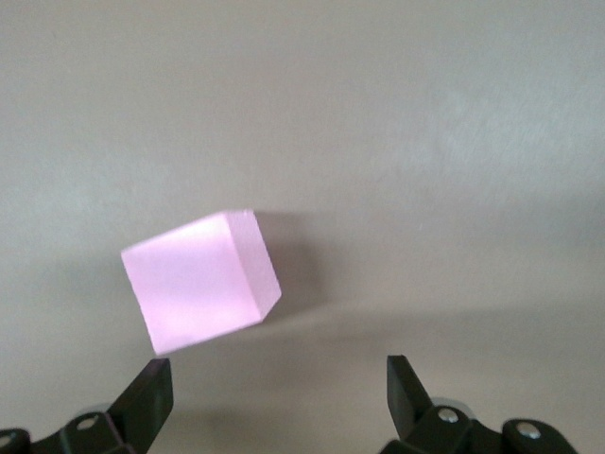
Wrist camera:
To pick up the pink block, how wide is it across? Answer in a sentence.
=> It's about 7.8 cm across.
